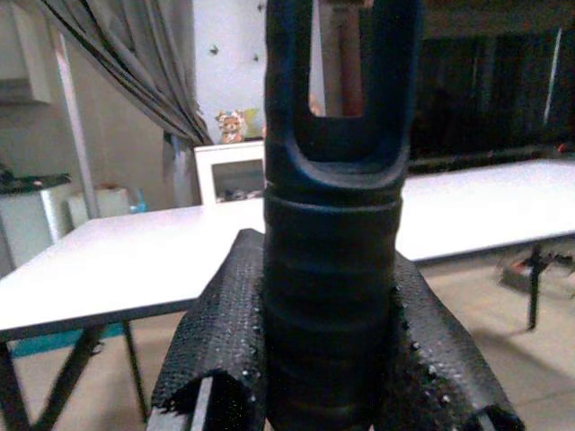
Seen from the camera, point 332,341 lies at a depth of 6 centimetres.
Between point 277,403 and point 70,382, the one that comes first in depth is point 277,403.
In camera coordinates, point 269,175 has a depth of 6 centimetres.
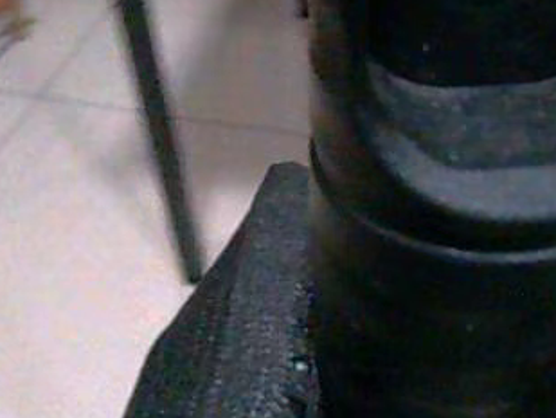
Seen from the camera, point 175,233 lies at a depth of 83 centimetres.
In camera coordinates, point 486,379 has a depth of 6 centimetres.
